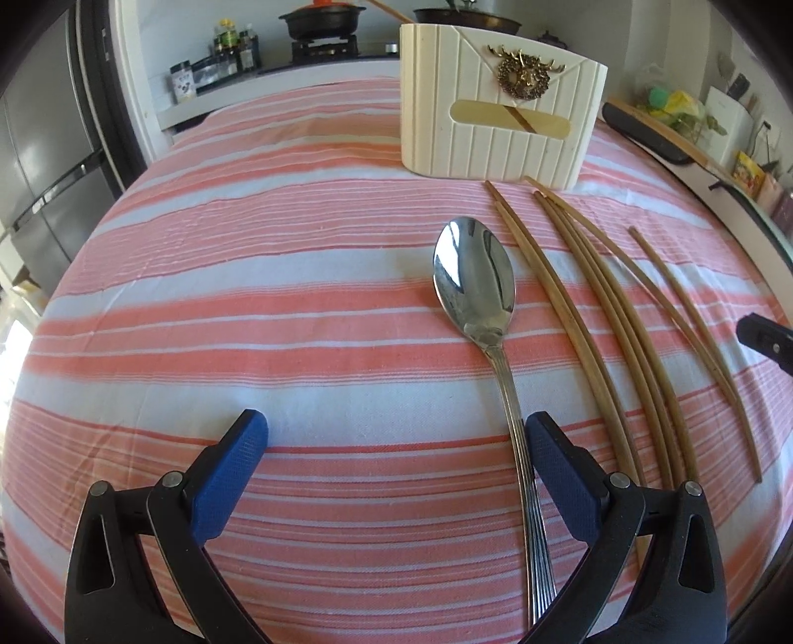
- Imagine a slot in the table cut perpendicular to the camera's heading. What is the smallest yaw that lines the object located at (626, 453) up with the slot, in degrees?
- 78°
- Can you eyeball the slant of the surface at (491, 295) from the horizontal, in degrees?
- 22°
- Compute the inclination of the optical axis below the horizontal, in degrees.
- 54°
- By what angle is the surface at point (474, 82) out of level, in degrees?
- 90°
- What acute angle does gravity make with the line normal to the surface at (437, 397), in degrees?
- 0°
